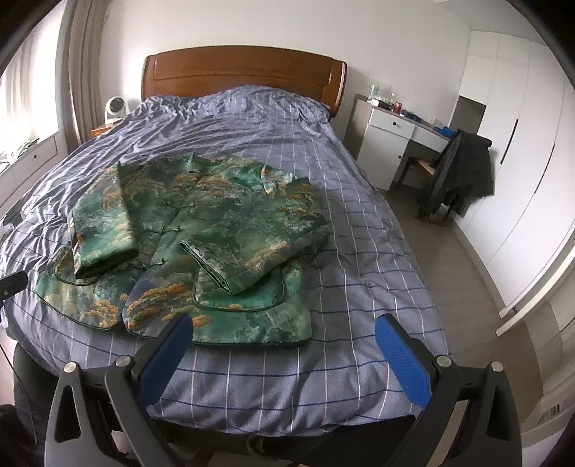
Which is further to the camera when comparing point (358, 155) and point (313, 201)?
point (358, 155)

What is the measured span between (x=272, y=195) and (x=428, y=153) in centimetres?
205.1

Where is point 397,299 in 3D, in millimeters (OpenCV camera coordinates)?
(216, 98, 371)

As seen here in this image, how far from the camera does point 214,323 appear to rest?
10.78 inches

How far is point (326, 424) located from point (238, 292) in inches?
9.58

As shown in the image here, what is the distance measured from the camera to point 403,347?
79 millimetres

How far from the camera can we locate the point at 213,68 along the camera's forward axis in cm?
133.4

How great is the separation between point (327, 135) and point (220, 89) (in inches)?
41.74

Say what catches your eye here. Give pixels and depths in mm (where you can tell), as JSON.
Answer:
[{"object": "white desk", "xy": [392, 137], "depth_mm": 1474}, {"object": "white wardrobe", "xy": [521, 180]}, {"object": "small white fan", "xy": [115, 108], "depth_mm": 1373}]

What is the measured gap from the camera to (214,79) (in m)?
1.393

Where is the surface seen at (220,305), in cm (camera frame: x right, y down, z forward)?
(-8.7, 8.3, 29.7)

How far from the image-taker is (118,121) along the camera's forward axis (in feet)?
4.565

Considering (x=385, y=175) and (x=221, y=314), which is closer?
(x=221, y=314)

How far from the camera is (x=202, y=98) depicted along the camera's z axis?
138.1cm

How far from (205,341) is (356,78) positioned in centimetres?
219.9

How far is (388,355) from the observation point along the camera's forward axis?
0.307 ft

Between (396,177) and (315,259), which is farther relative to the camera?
(396,177)

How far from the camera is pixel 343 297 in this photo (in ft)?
1.227
